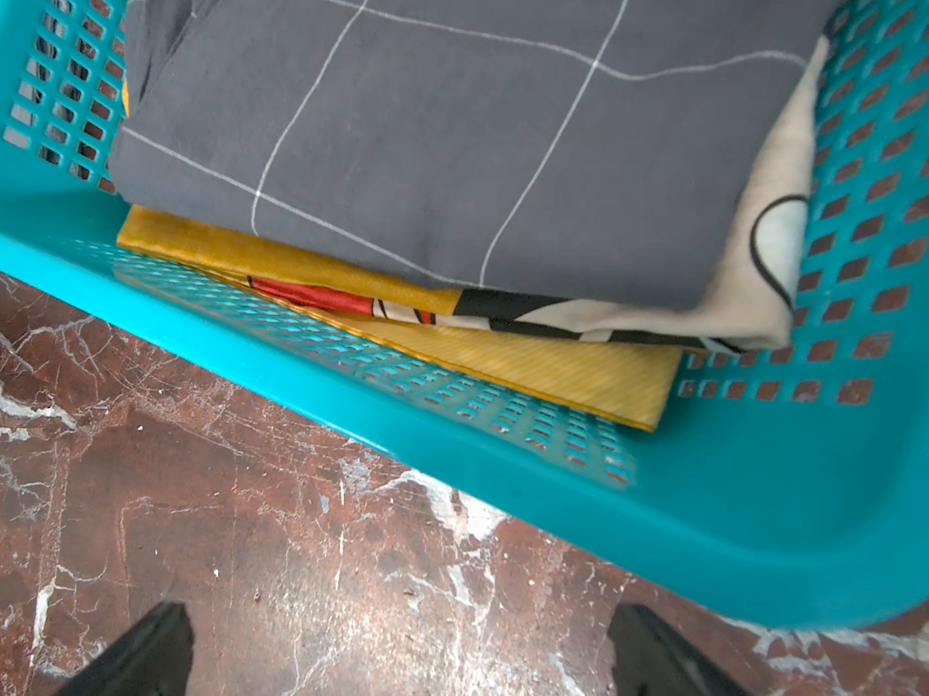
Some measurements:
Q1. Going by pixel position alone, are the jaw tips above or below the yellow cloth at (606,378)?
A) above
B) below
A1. B)

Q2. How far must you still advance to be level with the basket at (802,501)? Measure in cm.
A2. 1.4 cm.

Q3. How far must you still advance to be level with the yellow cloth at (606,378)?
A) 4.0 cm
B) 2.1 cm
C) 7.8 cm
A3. C)

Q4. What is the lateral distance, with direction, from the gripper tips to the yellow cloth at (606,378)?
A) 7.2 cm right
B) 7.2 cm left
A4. A)

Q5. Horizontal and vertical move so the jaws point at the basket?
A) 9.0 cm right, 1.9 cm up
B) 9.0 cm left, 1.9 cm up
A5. A)

